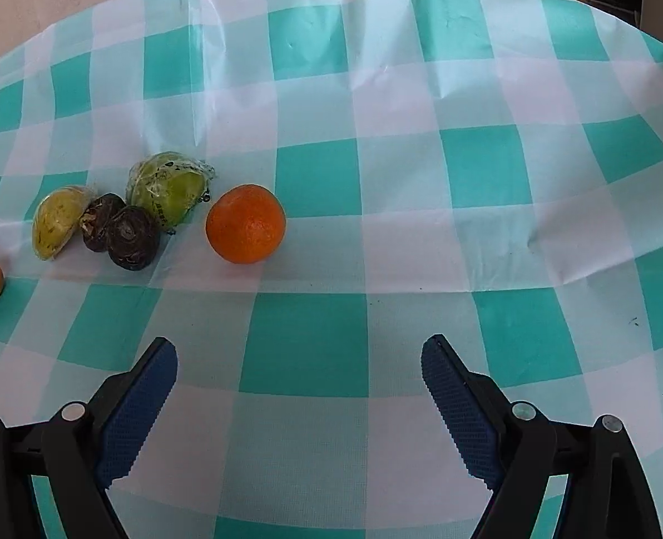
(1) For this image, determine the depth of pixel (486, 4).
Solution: around 18.2 cm
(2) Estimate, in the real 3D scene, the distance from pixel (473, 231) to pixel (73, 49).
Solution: around 36.6 cm
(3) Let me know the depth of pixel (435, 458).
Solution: around 12.1 cm
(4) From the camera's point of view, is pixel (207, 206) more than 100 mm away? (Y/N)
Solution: Y
